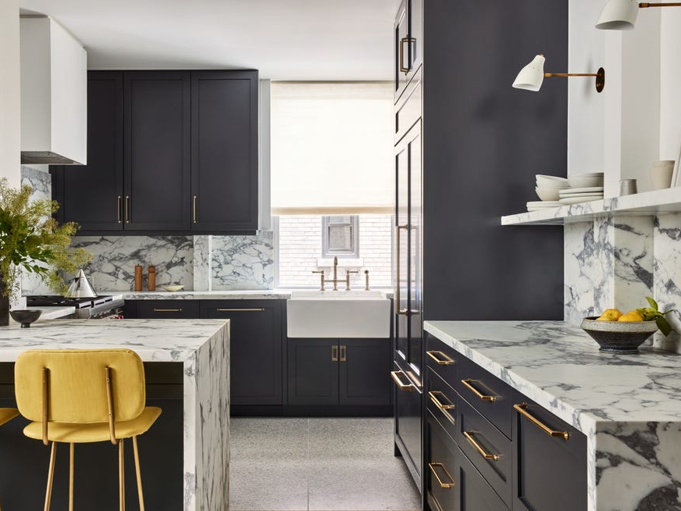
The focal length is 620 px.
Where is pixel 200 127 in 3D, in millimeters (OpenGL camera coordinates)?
(-1081, 984, -4755)

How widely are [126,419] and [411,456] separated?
5.66 ft

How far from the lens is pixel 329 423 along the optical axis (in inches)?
177

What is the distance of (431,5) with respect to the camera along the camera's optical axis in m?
2.79

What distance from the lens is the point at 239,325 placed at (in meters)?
4.63

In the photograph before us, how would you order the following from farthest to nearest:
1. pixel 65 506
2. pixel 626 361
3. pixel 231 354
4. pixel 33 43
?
pixel 231 354
pixel 33 43
pixel 65 506
pixel 626 361

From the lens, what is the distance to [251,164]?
476 centimetres

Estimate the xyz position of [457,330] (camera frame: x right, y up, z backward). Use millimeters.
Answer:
(477, -305, -2552)

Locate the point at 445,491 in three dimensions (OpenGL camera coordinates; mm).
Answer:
(424, -952, -2519)

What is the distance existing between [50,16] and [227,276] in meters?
2.34

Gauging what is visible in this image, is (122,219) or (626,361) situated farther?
(122,219)

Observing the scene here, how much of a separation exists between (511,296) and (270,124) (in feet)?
9.69

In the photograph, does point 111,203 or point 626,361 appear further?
point 111,203

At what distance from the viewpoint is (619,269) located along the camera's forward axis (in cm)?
225

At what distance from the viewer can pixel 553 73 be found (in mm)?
2593

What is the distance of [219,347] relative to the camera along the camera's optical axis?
2.58 meters

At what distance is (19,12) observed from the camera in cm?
366

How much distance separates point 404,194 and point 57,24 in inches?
96.5

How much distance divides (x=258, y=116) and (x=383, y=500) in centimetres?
299

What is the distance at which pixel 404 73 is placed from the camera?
3.29m

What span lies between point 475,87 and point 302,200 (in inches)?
99.1

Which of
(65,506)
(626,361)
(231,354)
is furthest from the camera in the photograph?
(231,354)
